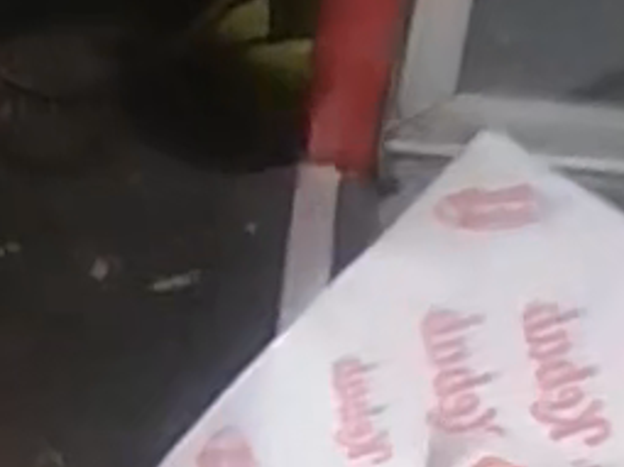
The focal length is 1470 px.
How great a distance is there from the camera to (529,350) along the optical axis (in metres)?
0.647

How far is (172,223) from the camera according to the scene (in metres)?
2.056

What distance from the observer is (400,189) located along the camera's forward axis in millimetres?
700

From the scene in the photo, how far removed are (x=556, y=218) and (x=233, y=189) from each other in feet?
4.583

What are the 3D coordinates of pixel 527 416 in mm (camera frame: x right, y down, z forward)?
(92, 79, 628)

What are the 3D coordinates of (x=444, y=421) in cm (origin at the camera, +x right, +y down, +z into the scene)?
(5.6, 7.9, 62.0)

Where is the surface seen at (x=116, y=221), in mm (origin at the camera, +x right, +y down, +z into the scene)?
(-273, -17, 2059)

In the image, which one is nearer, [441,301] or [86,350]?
[441,301]

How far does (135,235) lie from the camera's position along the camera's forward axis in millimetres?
2046

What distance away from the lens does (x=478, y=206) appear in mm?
693

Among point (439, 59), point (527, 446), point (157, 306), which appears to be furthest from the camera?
point (157, 306)

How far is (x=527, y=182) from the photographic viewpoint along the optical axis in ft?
2.307

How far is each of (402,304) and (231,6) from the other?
1433 millimetres

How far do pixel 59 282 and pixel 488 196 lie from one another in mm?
1394

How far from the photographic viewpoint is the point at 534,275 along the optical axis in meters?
0.670

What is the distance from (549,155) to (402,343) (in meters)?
0.139

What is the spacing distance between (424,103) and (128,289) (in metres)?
1.363

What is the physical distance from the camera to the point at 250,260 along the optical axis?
202.4 centimetres

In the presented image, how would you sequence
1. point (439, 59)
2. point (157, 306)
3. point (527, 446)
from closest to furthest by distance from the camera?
1. point (527, 446)
2. point (439, 59)
3. point (157, 306)

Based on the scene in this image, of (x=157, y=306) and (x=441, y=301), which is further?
(x=157, y=306)

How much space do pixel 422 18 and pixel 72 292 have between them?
1.417 meters

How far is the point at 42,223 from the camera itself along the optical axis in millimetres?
2065
